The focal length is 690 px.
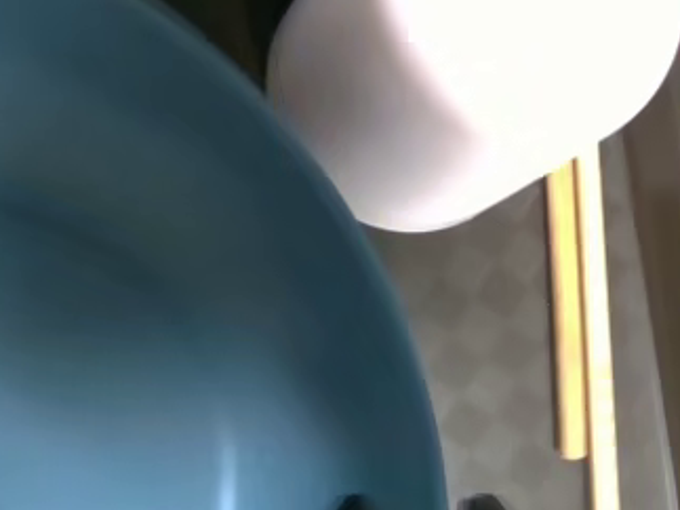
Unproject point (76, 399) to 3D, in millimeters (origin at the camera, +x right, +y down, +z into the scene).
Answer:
(-60, 33, 163)

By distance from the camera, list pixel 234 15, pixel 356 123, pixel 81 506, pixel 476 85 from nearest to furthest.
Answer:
1. pixel 476 85
2. pixel 356 123
3. pixel 81 506
4. pixel 234 15

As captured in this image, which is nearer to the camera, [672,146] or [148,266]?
[148,266]

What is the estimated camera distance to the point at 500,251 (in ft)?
0.638

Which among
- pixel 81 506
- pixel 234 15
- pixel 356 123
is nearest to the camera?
pixel 356 123

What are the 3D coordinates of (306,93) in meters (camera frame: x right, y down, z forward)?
(-0.007, -0.035, 0.151)

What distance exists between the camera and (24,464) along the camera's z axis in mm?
161

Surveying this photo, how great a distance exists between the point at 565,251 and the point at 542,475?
6.7cm

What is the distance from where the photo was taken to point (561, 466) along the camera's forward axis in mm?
196

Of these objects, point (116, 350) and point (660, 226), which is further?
point (660, 226)

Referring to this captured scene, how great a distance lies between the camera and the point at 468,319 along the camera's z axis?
0.192m

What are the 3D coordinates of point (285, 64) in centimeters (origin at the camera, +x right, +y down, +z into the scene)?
(-1.2, -4.4, 16.4)

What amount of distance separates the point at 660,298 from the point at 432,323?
0.074m

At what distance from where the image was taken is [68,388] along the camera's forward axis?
163mm

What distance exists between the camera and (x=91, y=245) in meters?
0.163

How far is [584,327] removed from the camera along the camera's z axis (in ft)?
0.641

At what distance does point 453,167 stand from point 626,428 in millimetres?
122

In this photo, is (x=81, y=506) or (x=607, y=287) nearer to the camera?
(x=81, y=506)

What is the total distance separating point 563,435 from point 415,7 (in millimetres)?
137

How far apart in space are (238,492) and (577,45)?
0.125 metres

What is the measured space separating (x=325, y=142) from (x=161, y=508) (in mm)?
95

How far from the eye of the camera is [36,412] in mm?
161

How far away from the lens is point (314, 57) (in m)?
0.142
